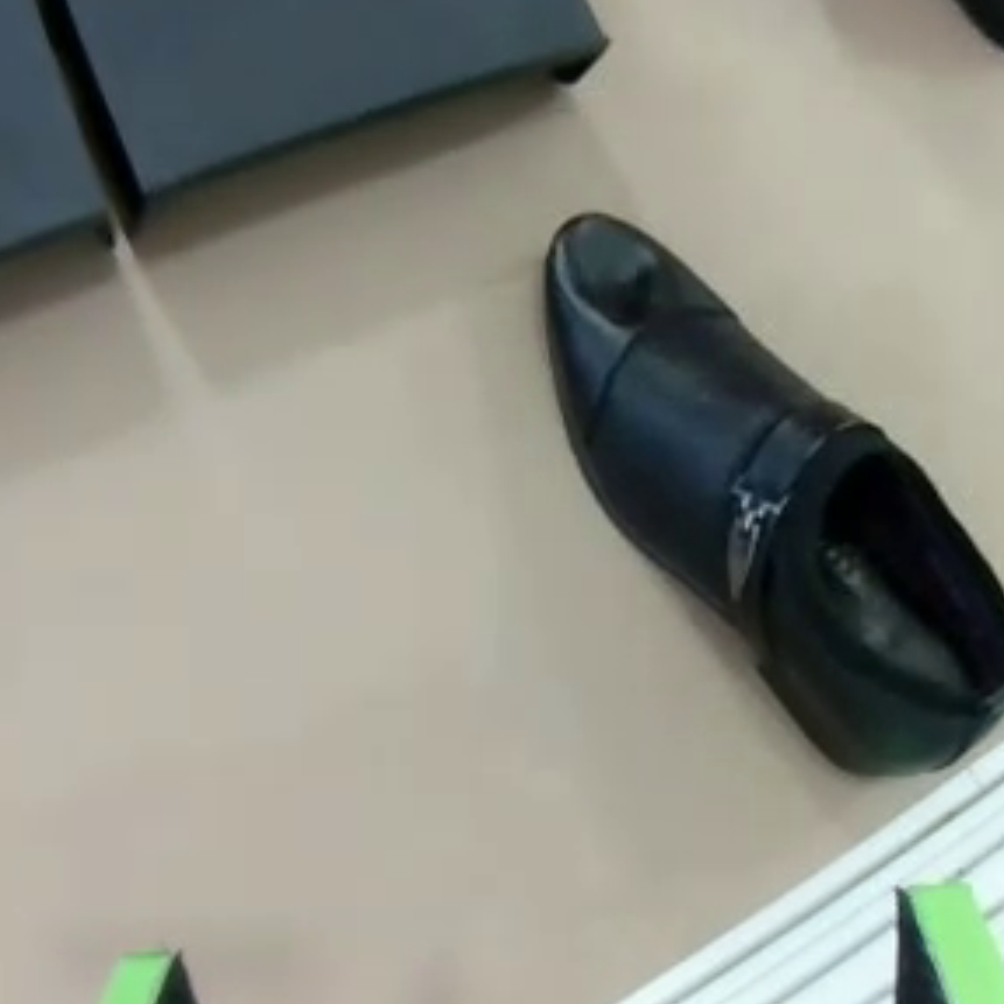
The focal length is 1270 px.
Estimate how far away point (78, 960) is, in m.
0.441
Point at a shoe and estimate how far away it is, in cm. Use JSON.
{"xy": [760, 491], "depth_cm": 46.5}
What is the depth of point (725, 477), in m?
0.479
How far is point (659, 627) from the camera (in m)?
0.523
